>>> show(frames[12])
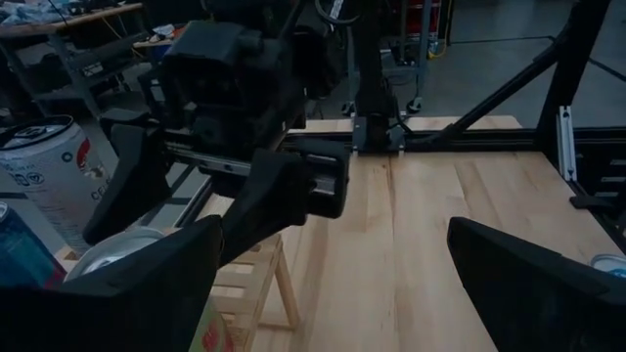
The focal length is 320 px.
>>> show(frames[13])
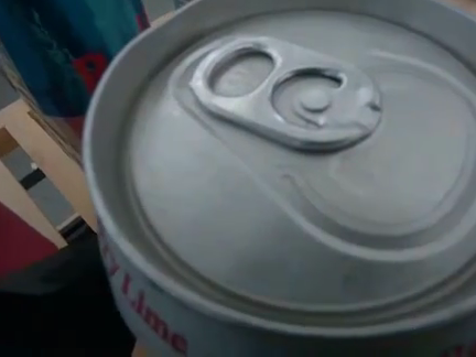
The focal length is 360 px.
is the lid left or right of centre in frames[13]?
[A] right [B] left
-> [A]
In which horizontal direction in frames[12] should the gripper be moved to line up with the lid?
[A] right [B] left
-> [B]
